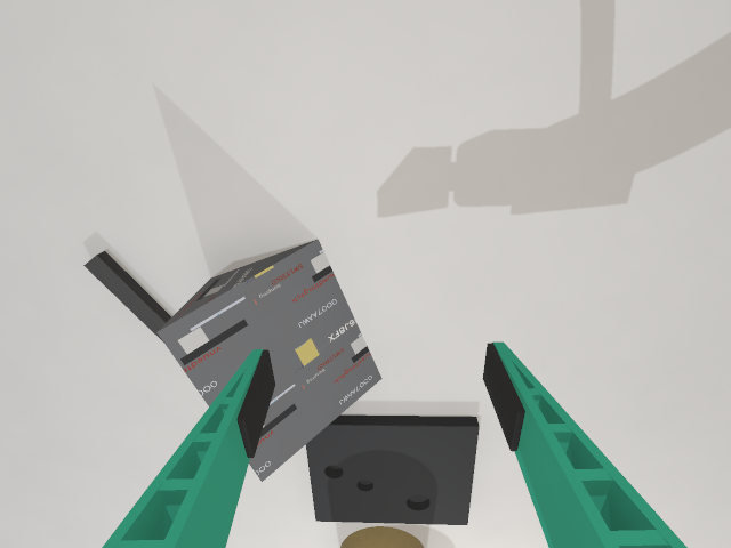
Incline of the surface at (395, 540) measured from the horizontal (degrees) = 90
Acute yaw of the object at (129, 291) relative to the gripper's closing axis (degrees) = 58
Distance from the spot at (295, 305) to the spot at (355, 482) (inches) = 7.5
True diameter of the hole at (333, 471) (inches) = 0.7
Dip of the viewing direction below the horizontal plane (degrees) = 66
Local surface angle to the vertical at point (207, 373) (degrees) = 50
